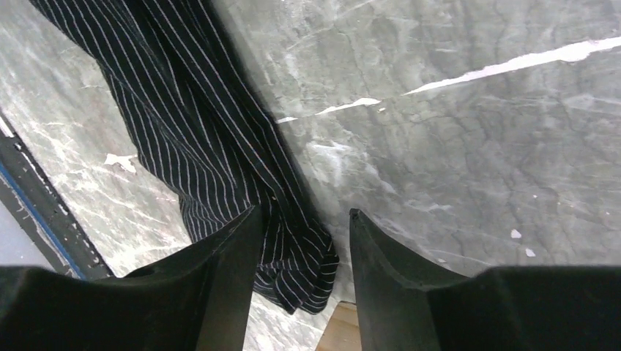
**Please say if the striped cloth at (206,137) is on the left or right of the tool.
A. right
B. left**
B

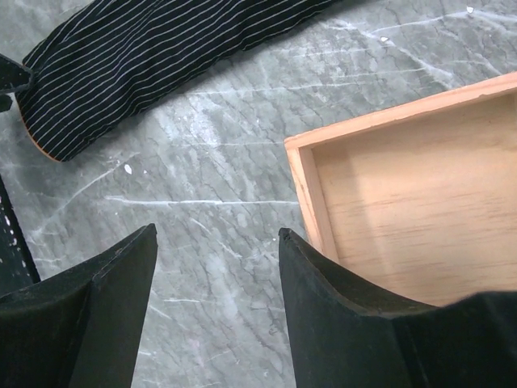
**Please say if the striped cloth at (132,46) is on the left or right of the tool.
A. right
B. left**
B

